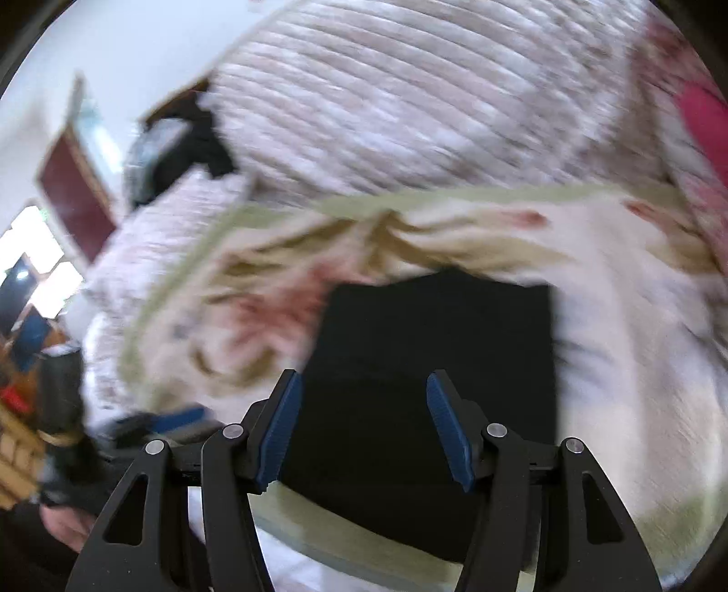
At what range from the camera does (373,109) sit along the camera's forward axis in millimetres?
407

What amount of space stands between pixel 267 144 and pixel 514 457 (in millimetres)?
638

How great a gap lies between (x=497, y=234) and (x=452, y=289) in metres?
0.10

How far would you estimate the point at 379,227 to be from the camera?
385mm

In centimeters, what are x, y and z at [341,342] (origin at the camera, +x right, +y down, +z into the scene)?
(-1.8, 3.3, 24.5)

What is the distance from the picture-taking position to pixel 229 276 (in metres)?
0.40

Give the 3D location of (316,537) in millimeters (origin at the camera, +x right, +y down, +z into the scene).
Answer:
(-30, 154, 137)

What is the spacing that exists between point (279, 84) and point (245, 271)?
411 mm

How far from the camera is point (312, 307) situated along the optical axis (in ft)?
1.00

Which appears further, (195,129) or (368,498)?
(195,129)

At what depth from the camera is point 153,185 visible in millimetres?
535

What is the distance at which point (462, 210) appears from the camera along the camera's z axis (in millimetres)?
323

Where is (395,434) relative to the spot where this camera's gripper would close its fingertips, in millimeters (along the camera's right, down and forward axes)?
(21, 49, 42)

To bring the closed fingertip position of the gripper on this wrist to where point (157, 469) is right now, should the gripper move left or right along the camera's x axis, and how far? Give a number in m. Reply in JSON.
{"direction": "left", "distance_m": 0.059}

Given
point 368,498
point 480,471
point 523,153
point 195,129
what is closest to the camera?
point 480,471

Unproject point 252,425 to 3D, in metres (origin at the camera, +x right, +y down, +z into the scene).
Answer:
(-0.037, 0.040, 0.082)

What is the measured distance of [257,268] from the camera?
408 mm

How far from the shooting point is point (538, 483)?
6.1 cm

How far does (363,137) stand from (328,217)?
0.536 ft

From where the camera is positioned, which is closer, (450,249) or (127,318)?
(450,249)

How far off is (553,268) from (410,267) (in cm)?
15.6

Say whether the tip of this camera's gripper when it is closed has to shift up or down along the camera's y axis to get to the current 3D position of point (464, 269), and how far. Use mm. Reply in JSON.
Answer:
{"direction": "up", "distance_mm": 71}

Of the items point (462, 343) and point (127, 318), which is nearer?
point (462, 343)

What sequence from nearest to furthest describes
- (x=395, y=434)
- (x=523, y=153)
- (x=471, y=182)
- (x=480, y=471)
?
(x=480, y=471)
(x=395, y=434)
(x=523, y=153)
(x=471, y=182)

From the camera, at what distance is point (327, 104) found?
0.43 metres

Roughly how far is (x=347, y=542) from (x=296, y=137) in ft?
2.03

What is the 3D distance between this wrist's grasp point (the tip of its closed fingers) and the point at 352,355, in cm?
10.2
